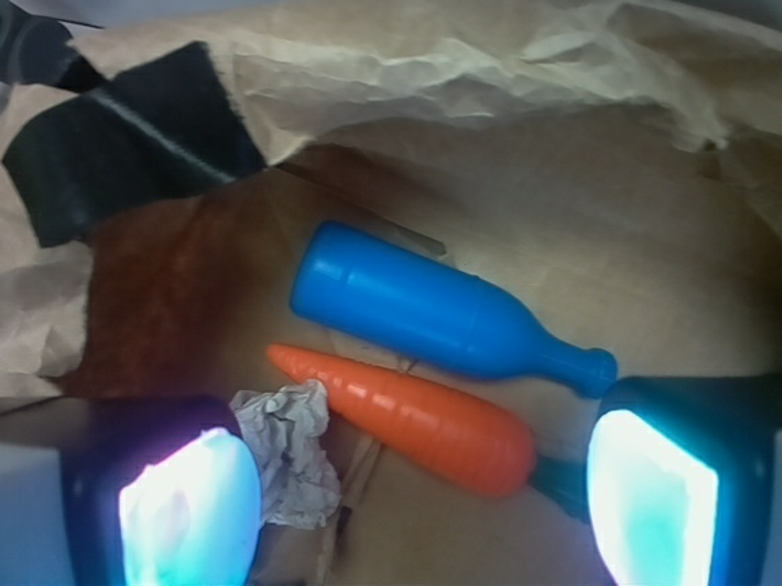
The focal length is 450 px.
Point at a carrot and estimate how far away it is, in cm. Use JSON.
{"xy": [419, 420], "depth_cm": 14.6}
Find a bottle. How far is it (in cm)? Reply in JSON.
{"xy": [431, 309], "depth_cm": 14.0}
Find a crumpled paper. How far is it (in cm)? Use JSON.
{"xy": [295, 447], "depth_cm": 13.2}
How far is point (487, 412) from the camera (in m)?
0.15
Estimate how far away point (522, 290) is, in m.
0.17
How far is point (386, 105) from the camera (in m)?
0.07
